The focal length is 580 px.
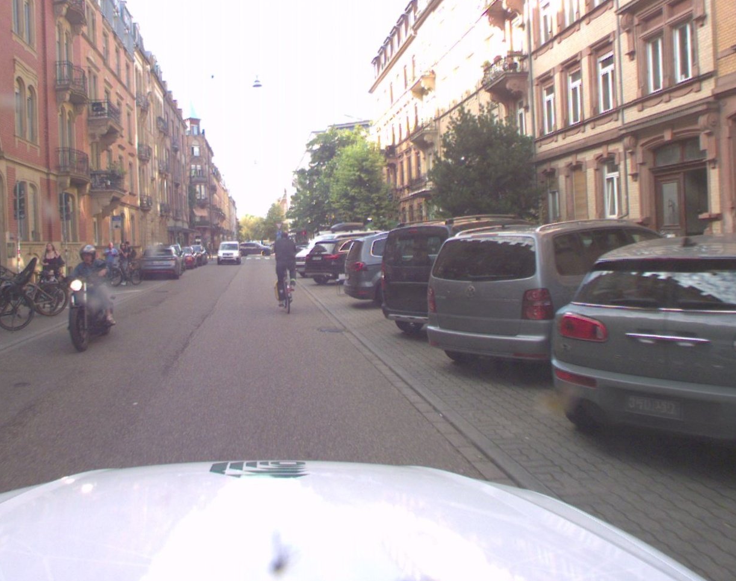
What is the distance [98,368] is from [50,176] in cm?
1700

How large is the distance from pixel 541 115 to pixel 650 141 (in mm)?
7009

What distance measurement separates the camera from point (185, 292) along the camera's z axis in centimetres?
1833

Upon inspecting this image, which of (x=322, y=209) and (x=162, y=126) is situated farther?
(x=322, y=209)

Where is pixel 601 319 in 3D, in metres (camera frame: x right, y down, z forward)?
(1.52, 0.17, 4.43)

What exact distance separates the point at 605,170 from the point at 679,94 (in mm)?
4348

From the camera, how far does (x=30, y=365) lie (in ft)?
22.8

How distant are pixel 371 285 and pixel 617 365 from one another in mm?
9123

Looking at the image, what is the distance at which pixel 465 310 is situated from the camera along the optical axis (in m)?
6.78

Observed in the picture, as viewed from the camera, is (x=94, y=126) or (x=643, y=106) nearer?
(x=643, y=106)

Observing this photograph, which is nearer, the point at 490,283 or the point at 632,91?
the point at 490,283

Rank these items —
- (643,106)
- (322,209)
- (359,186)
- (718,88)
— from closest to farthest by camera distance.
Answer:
(718,88)
(643,106)
(359,186)
(322,209)

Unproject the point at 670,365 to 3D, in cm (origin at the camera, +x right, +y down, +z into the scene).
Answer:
(180, 43, 416)

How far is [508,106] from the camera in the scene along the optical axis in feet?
92.1

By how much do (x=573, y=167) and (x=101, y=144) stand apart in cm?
2184

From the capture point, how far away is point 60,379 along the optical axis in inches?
246

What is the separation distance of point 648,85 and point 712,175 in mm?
3828

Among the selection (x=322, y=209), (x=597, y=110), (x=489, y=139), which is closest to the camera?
(x=597, y=110)

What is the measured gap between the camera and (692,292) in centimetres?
485

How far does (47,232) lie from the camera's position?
20.3m

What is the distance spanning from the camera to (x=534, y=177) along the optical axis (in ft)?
83.1

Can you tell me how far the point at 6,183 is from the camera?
16.8m

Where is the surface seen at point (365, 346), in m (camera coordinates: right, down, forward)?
(-0.14, 0.80, 9.01)
